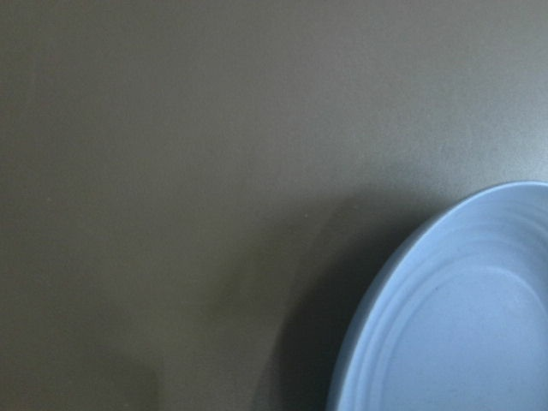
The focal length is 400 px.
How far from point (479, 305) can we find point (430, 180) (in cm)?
7.3

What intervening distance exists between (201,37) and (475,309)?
7.42 inches

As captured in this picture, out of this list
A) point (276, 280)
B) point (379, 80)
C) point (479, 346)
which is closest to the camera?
point (276, 280)

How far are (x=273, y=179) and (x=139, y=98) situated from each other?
61 millimetres

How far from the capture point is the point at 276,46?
16.8cm

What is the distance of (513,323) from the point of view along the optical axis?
0.222 m

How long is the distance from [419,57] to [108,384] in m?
0.200

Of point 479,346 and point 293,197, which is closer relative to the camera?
point 293,197

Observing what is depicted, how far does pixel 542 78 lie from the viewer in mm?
237

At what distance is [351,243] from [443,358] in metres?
0.079

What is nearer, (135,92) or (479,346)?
(135,92)

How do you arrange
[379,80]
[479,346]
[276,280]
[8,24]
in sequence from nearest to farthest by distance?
1. [8,24]
2. [276,280]
3. [379,80]
4. [479,346]

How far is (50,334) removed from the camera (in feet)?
0.445

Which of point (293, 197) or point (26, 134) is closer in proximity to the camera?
point (26, 134)

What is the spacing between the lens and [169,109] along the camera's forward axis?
5.95 inches

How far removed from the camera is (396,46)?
19.3 centimetres

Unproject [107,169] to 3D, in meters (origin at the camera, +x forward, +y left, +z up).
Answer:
(0.143, 0.060, 0.014)

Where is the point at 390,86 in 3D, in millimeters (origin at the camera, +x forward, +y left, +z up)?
(192, -56, 58)

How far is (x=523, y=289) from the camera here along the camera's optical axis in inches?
8.84

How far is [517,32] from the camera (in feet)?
0.749

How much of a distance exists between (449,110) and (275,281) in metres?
0.128

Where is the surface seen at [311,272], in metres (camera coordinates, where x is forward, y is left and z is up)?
(0.175, -0.016, -0.029)

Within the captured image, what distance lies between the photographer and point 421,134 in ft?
0.656
